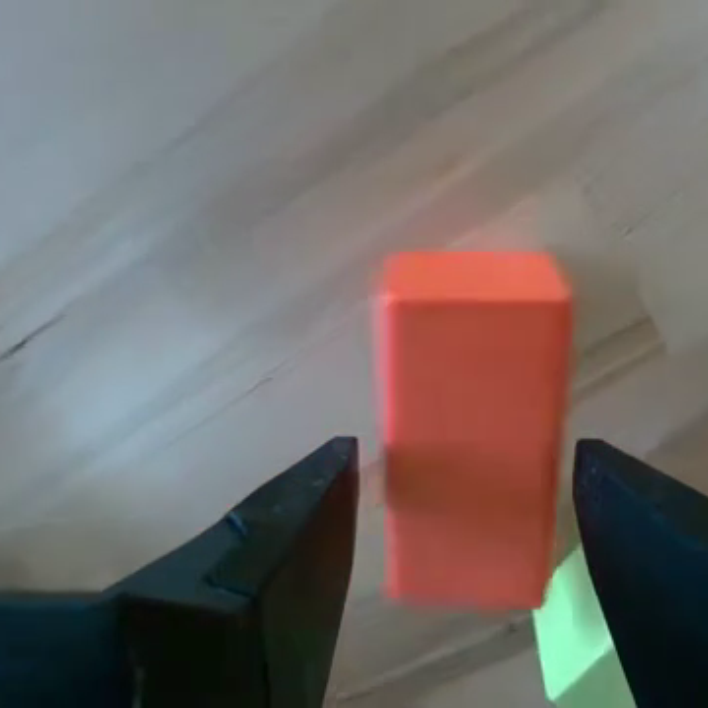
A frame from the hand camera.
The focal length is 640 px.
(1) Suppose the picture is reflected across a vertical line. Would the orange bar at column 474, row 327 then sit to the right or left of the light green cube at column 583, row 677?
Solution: Right
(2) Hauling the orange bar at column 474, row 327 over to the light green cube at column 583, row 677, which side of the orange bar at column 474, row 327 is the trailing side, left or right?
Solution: Left
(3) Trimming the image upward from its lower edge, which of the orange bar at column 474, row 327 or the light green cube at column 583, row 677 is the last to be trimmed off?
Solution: The orange bar
